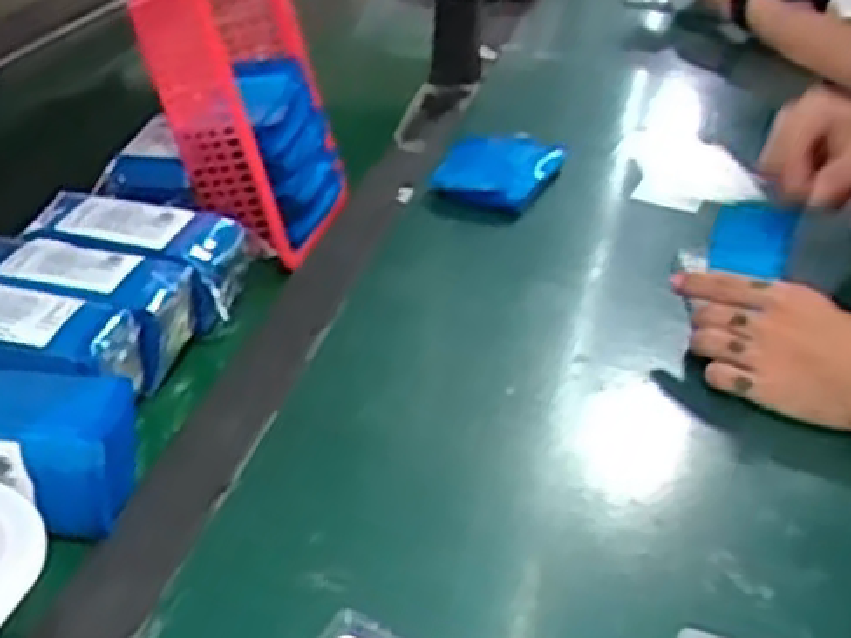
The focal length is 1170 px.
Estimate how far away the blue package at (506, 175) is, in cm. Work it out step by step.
Endpoints: (432, 174), (558, 173)
Physical size: about 10.2 cm
Size in pixels = sqrt((558 - 432)^2 + (174 - 173)^2) = 126 px
Depth = focal length * physical size / size in pixels = 1170 * 10.2 / 126 = 94.7 cm
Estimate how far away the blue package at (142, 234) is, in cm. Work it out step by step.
Endpoints: (58, 191), (240, 293)
Physical size: about 12.8 cm
Size in pixels = sqrt((240 - 58)^2 + (293 - 191)^2) = 209 px
Depth = focal length * physical size / size in pixels = 1170 * 12.8 / 209 = 71.7 cm
